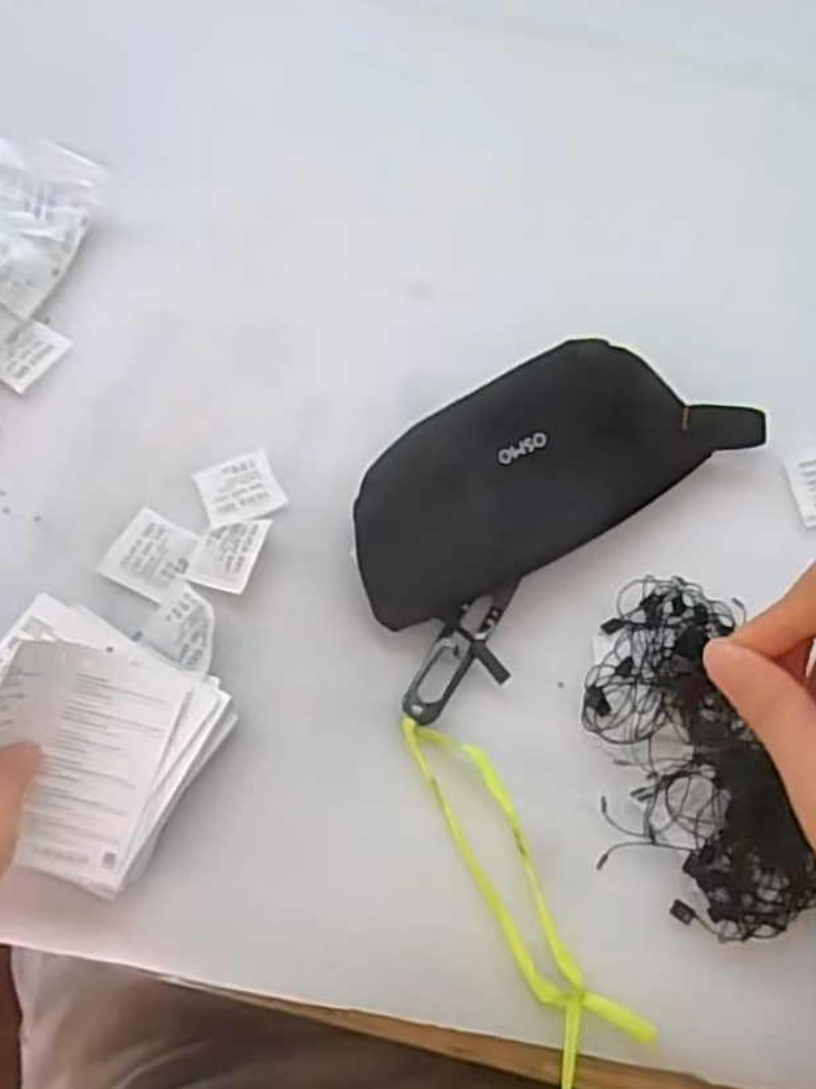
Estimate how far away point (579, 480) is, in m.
0.445
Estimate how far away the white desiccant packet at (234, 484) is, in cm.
47.3
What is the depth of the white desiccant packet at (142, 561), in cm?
45.8
